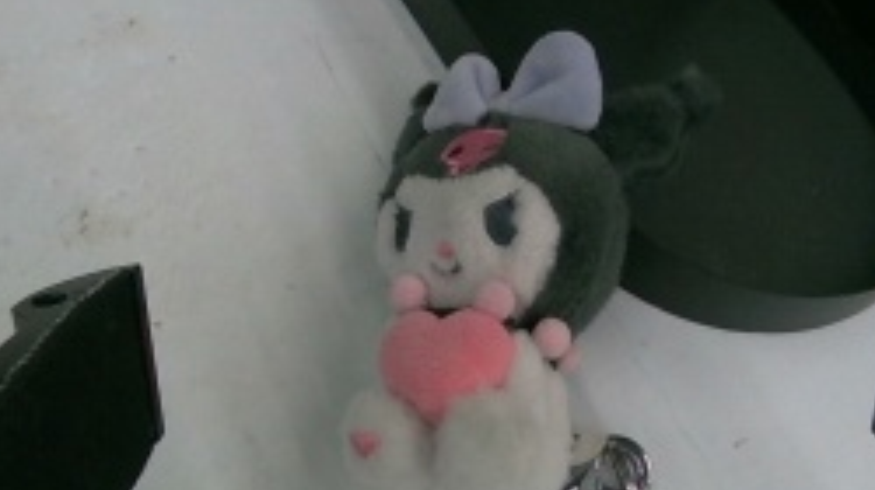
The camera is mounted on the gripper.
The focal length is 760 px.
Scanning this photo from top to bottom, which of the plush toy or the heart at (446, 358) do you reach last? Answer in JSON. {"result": "the heart"}
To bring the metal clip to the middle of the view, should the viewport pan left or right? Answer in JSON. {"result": "right"}
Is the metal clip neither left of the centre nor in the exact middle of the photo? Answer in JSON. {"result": "yes"}
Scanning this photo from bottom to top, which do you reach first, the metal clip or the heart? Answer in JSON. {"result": "the metal clip"}
